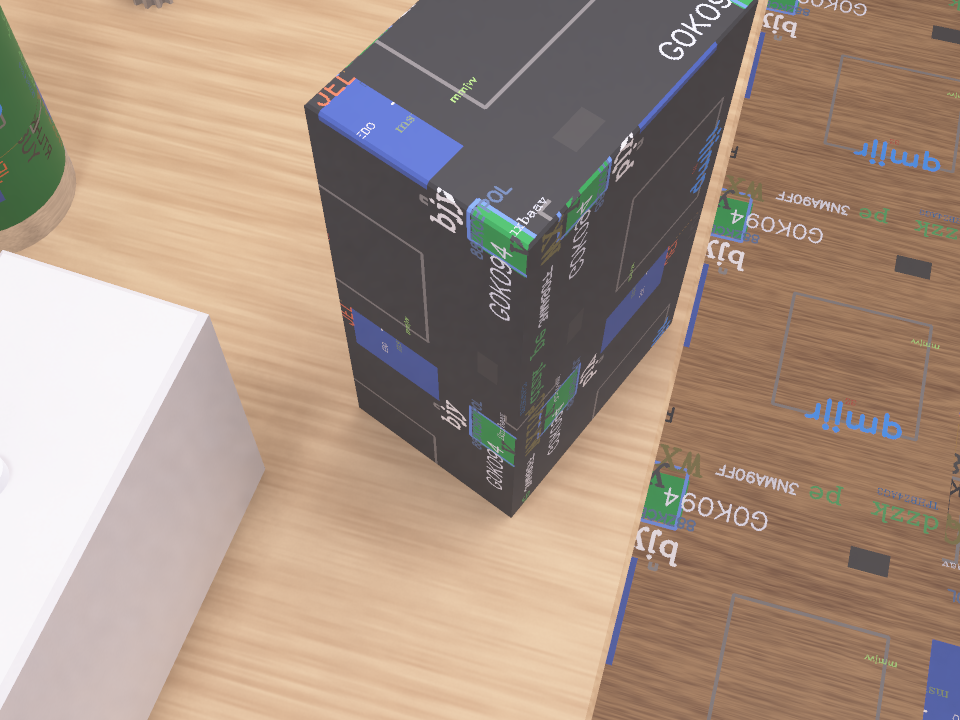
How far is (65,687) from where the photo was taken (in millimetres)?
323

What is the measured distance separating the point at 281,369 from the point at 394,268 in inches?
5.08

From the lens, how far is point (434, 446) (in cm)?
42.4

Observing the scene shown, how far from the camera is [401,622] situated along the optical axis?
40.9cm

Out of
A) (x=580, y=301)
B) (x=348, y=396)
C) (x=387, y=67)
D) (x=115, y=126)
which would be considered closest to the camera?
(x=387, y=67)

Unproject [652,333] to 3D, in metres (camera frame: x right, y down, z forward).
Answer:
(0.061, -0.009, 0.445)

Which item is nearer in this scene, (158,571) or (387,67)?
(387,67)

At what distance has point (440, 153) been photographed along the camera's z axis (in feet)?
0.968

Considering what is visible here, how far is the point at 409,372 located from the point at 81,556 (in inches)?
4.67

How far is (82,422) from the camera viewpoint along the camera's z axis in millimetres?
324

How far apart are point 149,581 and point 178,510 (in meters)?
0.022

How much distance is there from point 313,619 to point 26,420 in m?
0.127

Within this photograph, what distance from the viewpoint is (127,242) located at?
1.576ft

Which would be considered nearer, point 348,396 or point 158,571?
point 158,571

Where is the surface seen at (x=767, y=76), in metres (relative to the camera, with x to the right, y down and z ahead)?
(0.390, -0.385, 1.704)

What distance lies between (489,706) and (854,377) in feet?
3.854

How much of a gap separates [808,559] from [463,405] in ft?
3.542

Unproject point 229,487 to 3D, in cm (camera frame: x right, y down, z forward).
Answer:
(-8.0, 4.1, 40.2)

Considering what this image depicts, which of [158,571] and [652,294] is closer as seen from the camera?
[158,571]

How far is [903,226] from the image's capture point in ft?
5.203

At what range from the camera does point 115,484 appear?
31.7 centimetres

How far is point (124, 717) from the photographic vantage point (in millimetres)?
372

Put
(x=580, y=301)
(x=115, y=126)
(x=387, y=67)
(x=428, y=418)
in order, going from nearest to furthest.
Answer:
(x=387, y=67), (x=580, y=301), (x=428, y=418), (x=115, y=126)
